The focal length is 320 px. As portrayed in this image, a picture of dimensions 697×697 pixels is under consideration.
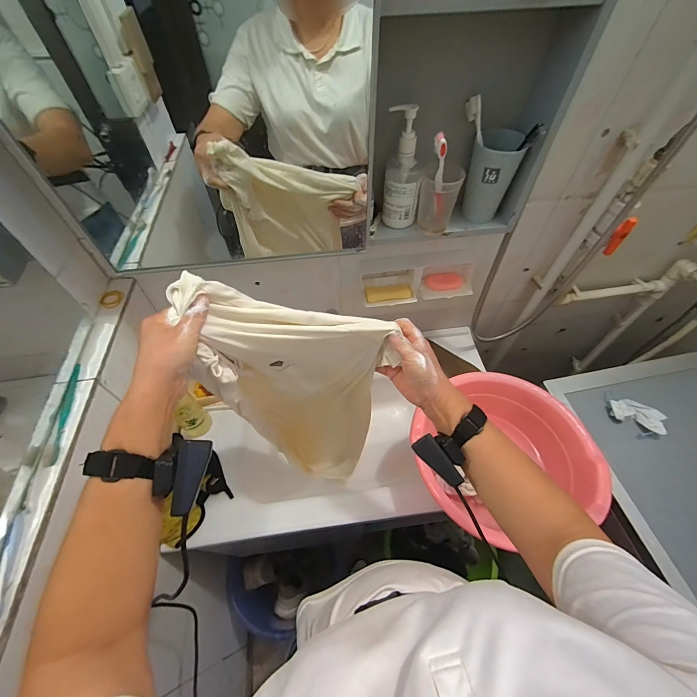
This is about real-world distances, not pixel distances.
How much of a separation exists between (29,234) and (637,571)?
0.82 m

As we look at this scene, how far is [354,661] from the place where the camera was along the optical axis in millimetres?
231

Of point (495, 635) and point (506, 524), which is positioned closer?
point (495, 635)

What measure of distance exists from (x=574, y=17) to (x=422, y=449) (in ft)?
1.84

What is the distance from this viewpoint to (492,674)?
0.20 m

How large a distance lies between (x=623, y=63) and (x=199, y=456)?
31.00 inches

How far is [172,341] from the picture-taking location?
1.096 ft

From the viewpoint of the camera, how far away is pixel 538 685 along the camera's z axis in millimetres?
191

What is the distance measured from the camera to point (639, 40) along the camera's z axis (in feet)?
1.52

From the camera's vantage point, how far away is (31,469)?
436 millimetres

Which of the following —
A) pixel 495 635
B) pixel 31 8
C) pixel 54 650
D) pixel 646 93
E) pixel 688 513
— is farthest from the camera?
pixel 31 8

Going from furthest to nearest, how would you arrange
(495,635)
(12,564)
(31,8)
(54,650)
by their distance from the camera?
(31,8) → (12,564) → (54,650) → (495,635)

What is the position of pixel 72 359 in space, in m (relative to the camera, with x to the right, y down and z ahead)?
(-0.457, 0.018, 0.537)

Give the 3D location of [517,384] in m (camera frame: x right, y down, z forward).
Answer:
(0.368, 0.078, 0.705)

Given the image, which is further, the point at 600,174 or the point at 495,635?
the point at 600,174

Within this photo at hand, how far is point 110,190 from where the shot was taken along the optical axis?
1.07m

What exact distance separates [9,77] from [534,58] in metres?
1.05

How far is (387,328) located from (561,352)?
942mm

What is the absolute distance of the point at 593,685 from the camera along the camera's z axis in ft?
0.61

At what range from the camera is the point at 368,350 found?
47.3 centimetres

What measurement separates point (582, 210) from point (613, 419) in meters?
0.45

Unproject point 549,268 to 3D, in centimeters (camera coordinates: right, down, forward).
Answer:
(48.1, -19.3, 77.8)

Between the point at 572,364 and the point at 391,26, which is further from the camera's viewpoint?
the point at 572,364
